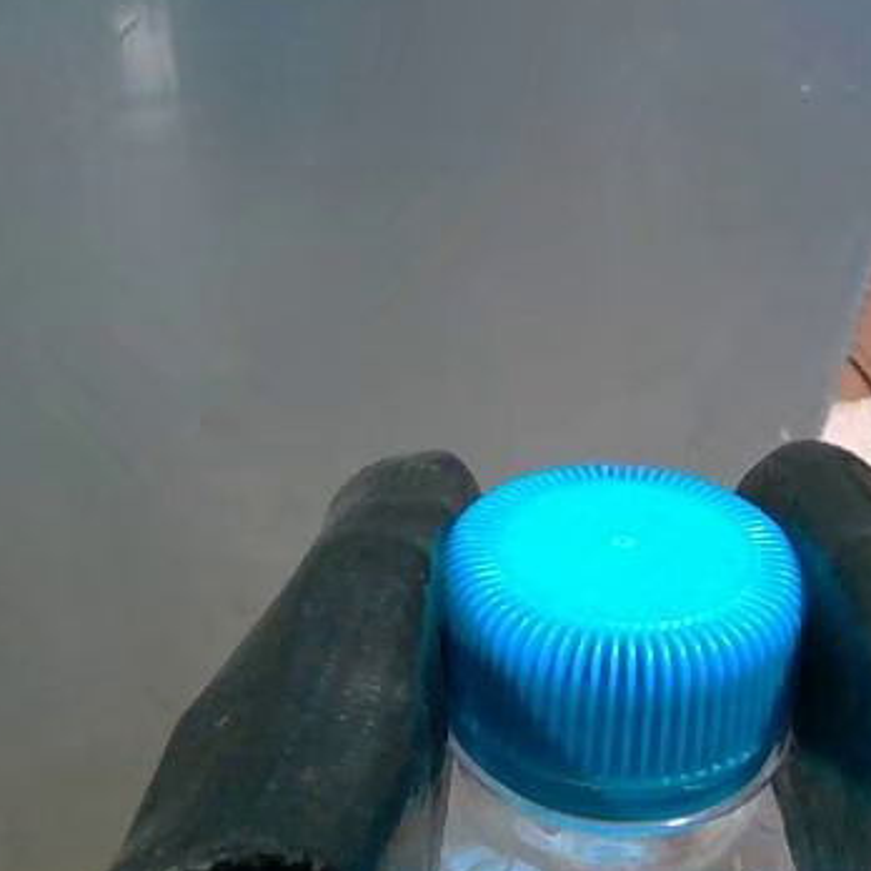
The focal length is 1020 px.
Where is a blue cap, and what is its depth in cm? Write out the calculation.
Pixel: (624, 596)
Endpoints: (449, 641), (794, 641)
Apparent span = 794 - 449 = 345 px
Real span: about 2.5 cm
Distance = focal length * real span / apparent span = 1020 * 2.5 / 345 = 7.4 cm
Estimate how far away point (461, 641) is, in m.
0.07
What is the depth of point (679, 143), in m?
0.26
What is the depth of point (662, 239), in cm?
28.2
